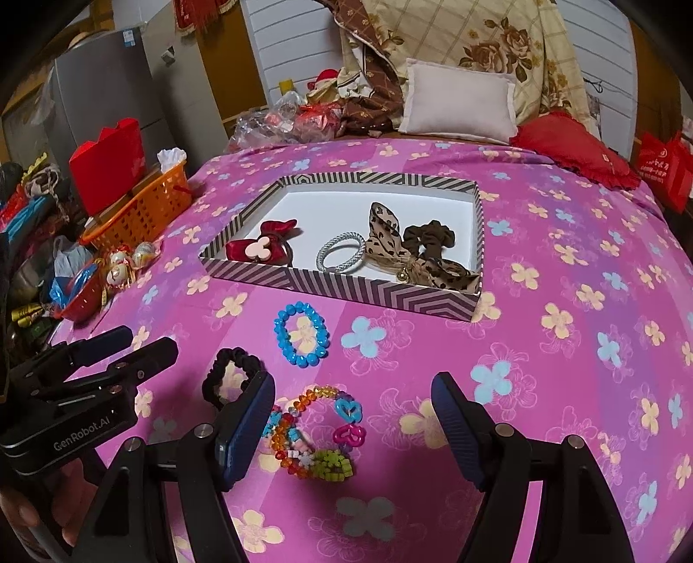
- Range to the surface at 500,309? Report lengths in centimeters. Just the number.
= 22.6
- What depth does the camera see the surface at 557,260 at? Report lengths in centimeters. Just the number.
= 25.2
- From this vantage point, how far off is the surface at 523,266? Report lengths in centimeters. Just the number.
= 25.5
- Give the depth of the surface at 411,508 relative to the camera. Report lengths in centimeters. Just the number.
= 13.6
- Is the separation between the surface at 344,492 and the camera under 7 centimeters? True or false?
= False
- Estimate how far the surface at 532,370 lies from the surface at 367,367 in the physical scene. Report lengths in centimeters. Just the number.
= 14.2
